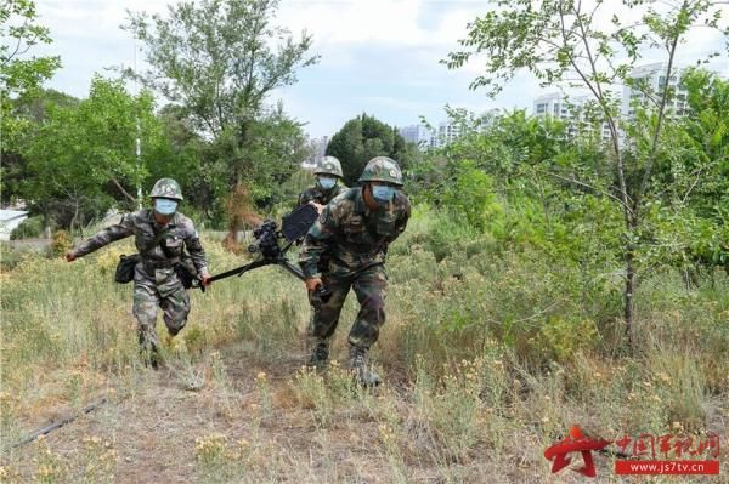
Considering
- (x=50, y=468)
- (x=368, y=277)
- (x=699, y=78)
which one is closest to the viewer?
(x=50, y=468)

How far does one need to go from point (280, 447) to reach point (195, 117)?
1383 centimetres

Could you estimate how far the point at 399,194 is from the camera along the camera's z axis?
15.5 ft

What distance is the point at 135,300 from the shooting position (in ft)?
18.0

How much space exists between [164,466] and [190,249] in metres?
2.50

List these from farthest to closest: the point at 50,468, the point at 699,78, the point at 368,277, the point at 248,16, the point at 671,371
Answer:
the point at 248,16
the point at 699,78
the point at 368,277
the point at 671,371
the point at 50,468

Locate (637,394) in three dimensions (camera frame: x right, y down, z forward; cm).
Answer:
(144, 81, 345)

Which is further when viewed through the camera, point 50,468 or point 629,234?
point 629,234

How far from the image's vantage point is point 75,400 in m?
3.78

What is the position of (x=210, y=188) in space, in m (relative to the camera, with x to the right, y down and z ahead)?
(-3.88, -1.35, 16.45)

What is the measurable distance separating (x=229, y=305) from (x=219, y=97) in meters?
9.55

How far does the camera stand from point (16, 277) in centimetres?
912

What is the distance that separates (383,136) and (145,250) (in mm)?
24725

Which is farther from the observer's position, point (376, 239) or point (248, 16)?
point (248, 16)

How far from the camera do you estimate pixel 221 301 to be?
25.1 feet

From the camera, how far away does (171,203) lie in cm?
539

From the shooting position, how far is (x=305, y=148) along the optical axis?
18.1 metres

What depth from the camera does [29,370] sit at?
502 cm

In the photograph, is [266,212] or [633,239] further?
[266,212]

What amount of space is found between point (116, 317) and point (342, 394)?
332 centimetres

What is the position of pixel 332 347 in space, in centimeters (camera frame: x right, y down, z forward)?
(-28, 91, 559)

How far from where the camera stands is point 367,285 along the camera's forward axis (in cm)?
484

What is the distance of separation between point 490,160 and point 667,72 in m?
1.37
